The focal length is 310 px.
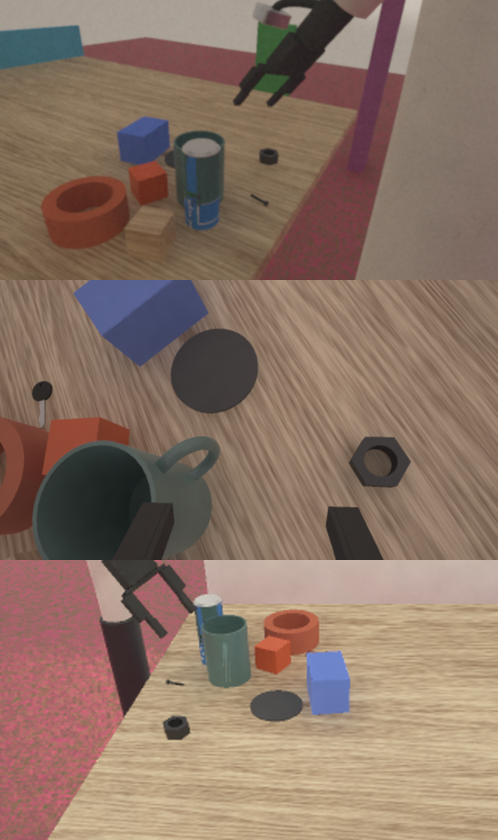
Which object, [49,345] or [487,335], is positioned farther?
[49,345]

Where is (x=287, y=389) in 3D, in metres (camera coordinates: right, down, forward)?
(0.037, -0.029, 0.300)

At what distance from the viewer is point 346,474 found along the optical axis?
27.0cm

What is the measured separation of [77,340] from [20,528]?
20.7 centimetres

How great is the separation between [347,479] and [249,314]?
192mm

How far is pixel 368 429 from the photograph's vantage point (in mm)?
276

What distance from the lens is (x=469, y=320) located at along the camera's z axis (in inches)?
11.18

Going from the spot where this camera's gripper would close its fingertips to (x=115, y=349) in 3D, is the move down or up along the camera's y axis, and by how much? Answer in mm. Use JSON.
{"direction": "up", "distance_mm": 117}

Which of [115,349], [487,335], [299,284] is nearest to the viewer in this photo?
[487,335]

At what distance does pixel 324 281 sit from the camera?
32.2cm

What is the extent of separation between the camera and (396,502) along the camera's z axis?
0.842ft

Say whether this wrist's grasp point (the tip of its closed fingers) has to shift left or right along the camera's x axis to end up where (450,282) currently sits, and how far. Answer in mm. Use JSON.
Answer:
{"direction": "right", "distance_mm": 190}

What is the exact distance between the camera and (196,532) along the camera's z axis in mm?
258

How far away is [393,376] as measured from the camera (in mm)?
284

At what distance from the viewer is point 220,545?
27.4 cm

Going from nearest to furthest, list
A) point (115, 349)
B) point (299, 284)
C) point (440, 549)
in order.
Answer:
point (440, 549) < point (299, 284) < point (115, 349)

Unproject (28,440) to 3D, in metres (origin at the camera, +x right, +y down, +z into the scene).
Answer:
(-0.205, 0.019, 0.292)

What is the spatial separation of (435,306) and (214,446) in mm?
243

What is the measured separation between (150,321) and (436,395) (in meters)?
0.266

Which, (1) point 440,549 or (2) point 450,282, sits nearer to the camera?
(1) point 440,549

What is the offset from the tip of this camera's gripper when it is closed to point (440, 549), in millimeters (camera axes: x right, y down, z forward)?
(148, 62, 117)

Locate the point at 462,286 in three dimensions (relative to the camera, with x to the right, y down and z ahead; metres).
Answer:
(0.200, -0.125, 0.294)

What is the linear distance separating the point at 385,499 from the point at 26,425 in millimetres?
345

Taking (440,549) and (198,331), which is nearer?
(440,549)

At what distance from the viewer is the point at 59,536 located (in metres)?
0.206

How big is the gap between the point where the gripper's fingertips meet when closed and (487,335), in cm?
28.3

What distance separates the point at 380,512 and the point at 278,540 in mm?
88
